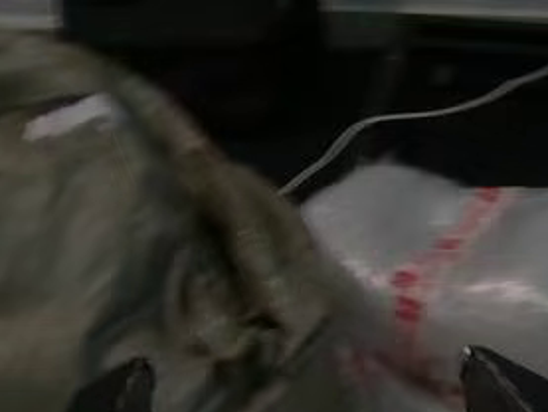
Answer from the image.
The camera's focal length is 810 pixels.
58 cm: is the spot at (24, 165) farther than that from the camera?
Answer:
Yes
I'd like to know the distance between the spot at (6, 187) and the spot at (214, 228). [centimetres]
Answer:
20.2
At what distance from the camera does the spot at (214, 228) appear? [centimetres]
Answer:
81.3
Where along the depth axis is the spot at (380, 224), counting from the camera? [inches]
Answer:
38.8
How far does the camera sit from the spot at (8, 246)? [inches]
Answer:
28.2
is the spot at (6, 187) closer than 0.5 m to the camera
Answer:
No
